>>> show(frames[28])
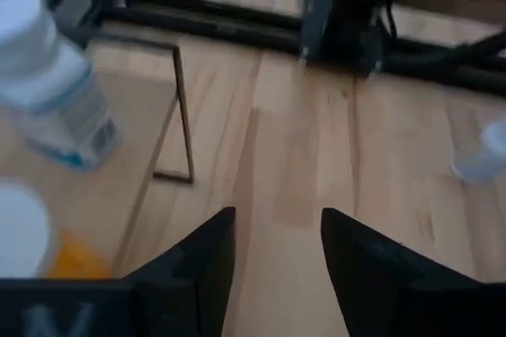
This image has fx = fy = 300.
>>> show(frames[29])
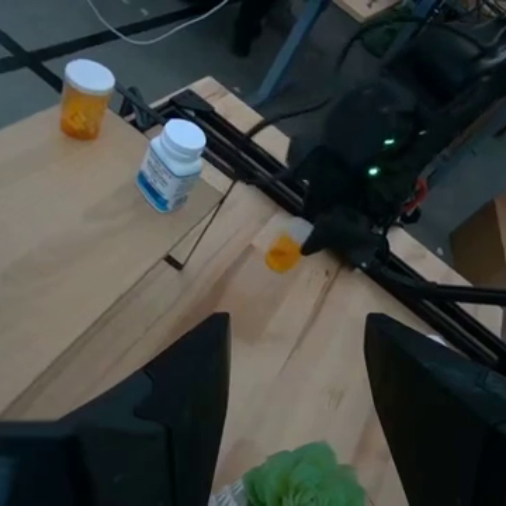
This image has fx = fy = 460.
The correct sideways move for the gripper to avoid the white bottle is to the right.
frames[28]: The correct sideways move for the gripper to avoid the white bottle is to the right.
